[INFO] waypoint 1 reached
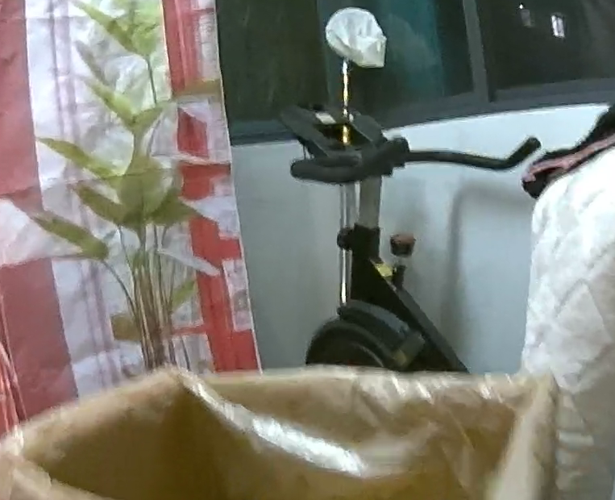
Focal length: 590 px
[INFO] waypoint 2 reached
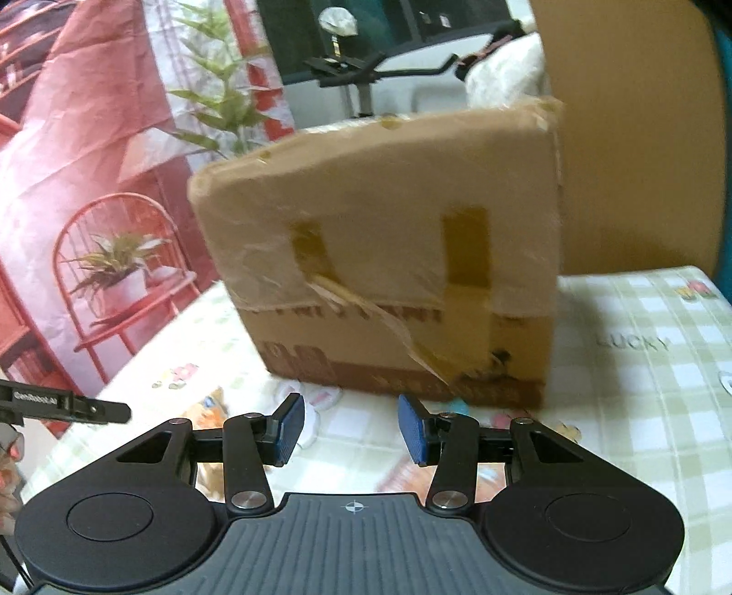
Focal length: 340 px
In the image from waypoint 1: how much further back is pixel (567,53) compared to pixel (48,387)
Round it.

0.3 metres

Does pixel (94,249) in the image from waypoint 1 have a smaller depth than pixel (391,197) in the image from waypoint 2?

no

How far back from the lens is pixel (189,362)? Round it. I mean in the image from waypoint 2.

0.5 metres

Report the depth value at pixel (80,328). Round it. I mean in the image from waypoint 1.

1.1 metres

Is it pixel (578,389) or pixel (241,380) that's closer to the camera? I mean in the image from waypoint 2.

pixel (578,389)

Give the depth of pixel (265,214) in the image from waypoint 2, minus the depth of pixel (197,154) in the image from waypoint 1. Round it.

-1.0 metres

